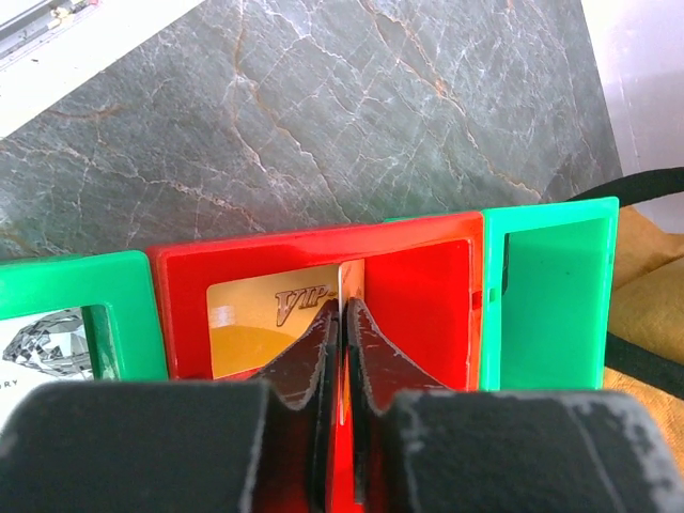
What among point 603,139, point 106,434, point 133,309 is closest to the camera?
point 106,434

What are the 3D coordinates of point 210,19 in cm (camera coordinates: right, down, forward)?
(-5.7, -9.8, 17.1)

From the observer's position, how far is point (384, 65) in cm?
22.5

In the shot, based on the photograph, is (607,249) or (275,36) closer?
(275,36)

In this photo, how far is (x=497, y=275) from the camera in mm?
172

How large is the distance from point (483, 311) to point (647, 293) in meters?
0.158

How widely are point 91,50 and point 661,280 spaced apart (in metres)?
0.322

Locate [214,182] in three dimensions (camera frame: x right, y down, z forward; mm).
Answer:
(-58, -32, 180)

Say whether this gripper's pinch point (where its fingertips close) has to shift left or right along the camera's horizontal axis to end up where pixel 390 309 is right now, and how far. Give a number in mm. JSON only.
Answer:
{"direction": "right", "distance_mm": 22}

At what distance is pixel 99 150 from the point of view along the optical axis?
6.05 inches

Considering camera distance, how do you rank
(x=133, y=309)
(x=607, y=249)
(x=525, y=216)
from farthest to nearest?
1. (x=607, y=249)
2. (x=525, y=216)
3. (x=133, y=309)

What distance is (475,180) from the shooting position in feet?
0.918

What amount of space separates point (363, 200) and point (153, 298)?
14.8 centimetres

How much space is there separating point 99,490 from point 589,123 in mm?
425

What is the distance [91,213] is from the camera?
15.4 cm

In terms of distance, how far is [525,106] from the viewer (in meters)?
0.303

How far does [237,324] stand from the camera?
17.8 centimetres

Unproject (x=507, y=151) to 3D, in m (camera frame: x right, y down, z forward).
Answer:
(0.113, -0.076, 0.297)

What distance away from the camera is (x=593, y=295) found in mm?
240

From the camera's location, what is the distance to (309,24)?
0.645 ft

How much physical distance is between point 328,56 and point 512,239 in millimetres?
163

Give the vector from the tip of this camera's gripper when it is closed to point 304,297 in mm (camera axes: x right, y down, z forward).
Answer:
(-19, -1, 48)

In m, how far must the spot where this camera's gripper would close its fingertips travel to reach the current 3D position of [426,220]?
0.045

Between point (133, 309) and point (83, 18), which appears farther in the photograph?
point (83, 18)

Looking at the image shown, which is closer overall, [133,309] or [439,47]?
[133,309]

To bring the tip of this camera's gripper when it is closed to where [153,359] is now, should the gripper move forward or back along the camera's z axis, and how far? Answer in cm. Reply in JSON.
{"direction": "back", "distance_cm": 5.2}

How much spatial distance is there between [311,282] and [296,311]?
0.050ft
